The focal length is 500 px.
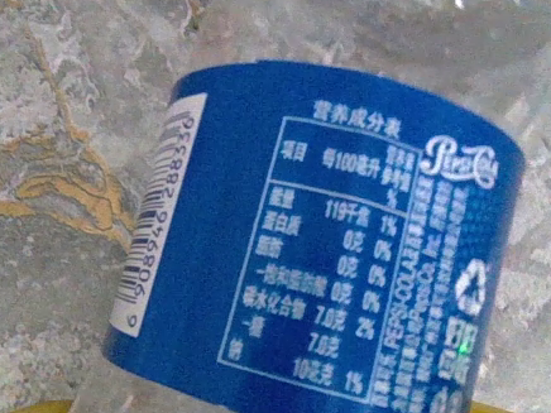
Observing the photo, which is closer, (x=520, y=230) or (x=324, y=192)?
(x=324, y=192)

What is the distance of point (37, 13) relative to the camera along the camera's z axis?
0.362ft

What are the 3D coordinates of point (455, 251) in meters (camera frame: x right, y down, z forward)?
(0.021, 0.005, 0.060)

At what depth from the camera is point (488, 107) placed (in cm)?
12.7

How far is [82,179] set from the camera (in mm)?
107

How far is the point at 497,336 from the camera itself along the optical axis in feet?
0.392

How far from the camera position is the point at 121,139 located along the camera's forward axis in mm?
110

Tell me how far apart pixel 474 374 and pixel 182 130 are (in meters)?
0.050

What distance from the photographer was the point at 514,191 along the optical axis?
0.069 meters

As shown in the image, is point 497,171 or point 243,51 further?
point 243,51

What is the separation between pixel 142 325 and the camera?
61 millimetres

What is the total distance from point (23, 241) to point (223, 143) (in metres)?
0.066

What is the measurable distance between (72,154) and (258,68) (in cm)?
6.3

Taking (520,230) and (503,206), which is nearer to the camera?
(503,206)

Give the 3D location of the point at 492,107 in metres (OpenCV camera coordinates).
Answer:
(0.053, -0.024, 0.127)

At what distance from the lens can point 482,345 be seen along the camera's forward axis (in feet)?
0.217

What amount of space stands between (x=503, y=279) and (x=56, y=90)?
11.3 cm

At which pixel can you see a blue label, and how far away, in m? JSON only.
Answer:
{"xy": [321, 251], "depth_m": 0.055}
